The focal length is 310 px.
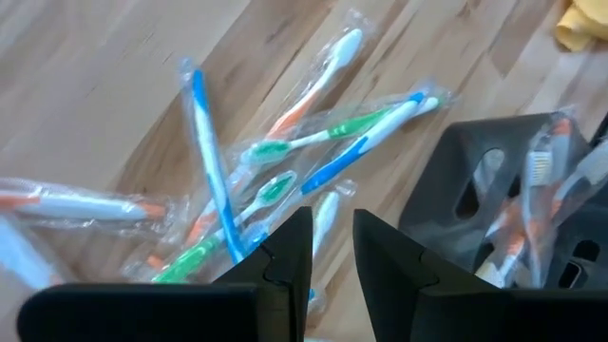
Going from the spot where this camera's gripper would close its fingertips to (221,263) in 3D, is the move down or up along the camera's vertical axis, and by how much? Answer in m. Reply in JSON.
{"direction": "down", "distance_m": 0.039}

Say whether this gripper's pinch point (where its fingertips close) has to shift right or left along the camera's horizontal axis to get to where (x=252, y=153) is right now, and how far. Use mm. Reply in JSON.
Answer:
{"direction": "left", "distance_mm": 42}

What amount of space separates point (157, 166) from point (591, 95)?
0.484 meters

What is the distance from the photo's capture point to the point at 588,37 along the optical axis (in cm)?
33.5

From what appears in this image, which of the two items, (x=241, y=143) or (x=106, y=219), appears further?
(x=241, y=143)

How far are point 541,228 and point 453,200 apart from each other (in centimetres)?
9.0

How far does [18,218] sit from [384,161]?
0.238 meters

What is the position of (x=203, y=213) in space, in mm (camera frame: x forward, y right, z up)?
(198, -66, -26)

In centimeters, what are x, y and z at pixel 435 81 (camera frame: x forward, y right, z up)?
(26.5, 11.2, 8.0)

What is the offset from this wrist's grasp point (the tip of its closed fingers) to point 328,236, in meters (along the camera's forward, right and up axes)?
(0.136, 0.008, -0.031)

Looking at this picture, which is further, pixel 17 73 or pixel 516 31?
pixel 516 31

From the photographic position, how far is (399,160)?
26.3cm

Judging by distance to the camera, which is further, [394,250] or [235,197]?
[235,197]

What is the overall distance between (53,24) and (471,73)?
1.011ft

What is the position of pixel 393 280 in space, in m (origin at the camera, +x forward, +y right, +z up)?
(0.069, 0.020, -0.024)

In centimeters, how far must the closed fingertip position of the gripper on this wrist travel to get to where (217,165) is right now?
9.8

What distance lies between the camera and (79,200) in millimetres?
166

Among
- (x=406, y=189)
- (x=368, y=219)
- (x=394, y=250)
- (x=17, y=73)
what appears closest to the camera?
(x=394, y=250)

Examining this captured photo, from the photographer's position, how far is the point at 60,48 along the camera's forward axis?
0.157 metres

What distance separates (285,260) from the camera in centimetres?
6.9

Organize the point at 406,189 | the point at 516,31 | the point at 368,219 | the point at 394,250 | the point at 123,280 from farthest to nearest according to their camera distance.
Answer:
1. the point at 516,31
2. the point at 406,189
3. the point at 123,280
4. the point at 368,219
5. the point at 394,250

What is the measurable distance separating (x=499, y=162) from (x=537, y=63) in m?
0.180

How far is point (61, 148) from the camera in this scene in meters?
0.164

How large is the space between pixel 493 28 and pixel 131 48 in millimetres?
301

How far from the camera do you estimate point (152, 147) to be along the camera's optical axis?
18.2 centimetres

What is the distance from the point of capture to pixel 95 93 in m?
0.166

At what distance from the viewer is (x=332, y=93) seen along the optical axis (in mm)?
225
